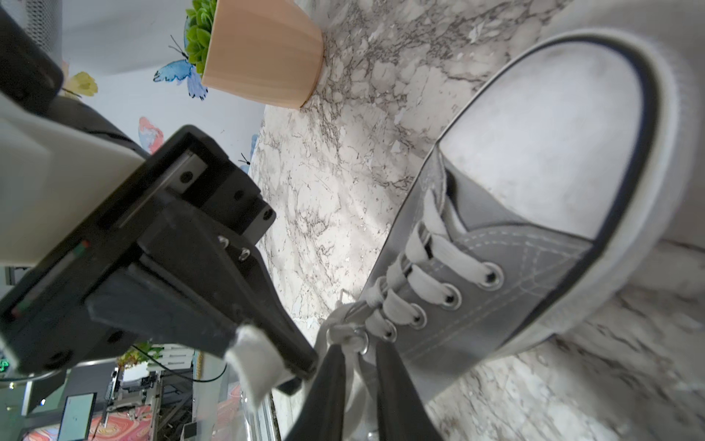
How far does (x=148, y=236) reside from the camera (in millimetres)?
85

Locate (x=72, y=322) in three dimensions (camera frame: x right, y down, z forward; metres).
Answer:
(-0.094, 0.032, 0.082)

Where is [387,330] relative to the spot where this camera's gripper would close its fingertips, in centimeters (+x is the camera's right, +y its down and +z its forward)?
(1.4, -0.5, 1.4)

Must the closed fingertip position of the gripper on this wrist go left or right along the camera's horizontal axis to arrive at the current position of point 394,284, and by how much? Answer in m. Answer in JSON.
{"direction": "right", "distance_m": 0.017}

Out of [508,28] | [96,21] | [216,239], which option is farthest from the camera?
[96,21]

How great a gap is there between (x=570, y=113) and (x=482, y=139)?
2.6 cm

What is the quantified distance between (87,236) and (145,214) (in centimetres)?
2.0

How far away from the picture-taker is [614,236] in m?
0.07

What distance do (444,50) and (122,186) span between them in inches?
7.62

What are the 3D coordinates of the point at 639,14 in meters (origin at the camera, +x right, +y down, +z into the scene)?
(0.111, -0.074, 0.095)

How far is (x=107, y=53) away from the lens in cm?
45.2

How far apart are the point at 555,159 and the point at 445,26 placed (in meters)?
0.14

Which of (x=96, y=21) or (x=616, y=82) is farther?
(x=96, y=21)

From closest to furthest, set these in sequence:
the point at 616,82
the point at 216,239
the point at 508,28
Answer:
the point at 616,82 < the point at 216,239 < the point at 508,28

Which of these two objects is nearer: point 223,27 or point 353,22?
point 223,27

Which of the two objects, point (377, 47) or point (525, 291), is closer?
point (525, 291)

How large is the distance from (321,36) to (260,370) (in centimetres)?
36.9

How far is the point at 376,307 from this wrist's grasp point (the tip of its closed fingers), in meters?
0.03

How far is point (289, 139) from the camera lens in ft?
1.28

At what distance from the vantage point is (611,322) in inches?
3.56

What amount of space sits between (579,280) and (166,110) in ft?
2.28

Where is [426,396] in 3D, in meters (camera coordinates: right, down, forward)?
(0.031, 0.072, 0.107)

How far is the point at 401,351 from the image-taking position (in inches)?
4.12

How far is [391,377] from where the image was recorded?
3.01 inches

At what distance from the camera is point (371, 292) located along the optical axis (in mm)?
120

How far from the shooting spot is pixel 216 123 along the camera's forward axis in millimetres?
576

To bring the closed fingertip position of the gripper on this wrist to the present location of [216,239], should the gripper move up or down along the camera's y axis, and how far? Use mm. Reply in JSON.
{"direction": "up", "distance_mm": 43}
